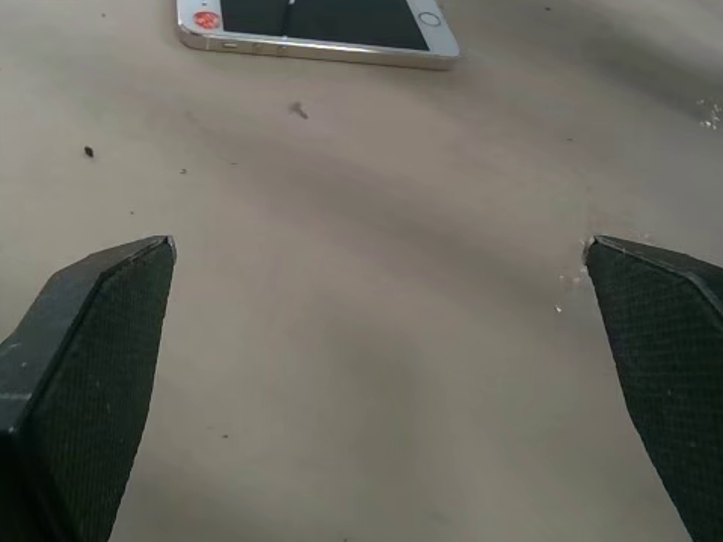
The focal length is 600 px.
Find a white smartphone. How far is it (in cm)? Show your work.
Pixel: (239, 9)
Edge pixels: (177, 1), (447, 27)
Size in the image = √((447 − 177)² + (27 − 1)²) = 271 px
True size ≈ 11.5 cm
Distance = focal length × true size / size in the image = 600 × 11.5 / 271 = 25.5 cm
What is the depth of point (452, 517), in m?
0.127
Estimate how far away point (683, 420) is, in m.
0.073
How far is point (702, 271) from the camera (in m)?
0.077
